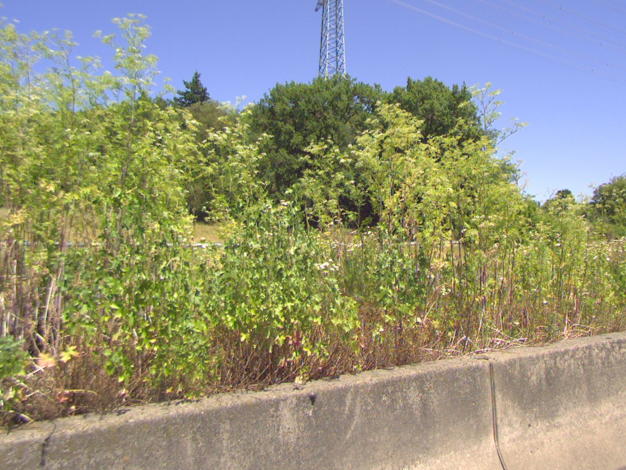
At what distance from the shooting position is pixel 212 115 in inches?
116

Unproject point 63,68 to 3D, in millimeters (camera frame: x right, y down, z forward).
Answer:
(-1306, -838, 2436)

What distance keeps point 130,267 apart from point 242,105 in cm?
140

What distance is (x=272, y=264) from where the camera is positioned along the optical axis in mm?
2401

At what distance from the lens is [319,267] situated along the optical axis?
3.43m

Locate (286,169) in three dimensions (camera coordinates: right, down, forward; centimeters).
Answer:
(-286, -669, 4926)

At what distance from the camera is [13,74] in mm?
2447

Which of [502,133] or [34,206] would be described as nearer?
[34,206]

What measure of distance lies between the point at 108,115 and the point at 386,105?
154 cm

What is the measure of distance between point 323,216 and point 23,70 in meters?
2.13

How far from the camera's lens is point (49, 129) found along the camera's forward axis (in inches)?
110

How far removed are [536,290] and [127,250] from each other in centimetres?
295

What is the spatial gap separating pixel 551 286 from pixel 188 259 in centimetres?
276

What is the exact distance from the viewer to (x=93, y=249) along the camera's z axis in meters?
2.22

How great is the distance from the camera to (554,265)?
3.41 metres

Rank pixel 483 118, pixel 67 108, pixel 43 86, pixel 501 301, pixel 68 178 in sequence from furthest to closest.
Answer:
pixel 501 301, pixel 483 118, pixel 68 178, pixel 67 108, pixel 43 86

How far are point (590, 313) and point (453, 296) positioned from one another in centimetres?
118

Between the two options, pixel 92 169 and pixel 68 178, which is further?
pixel 68 178

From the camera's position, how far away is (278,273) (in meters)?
2.20

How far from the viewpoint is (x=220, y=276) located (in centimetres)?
228

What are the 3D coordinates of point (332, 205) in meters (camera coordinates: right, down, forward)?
(0.16, -0.24, 3.86)

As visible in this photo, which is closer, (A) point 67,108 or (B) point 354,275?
(A) point 67,108

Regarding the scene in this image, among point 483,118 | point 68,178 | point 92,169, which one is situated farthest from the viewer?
point 483,118
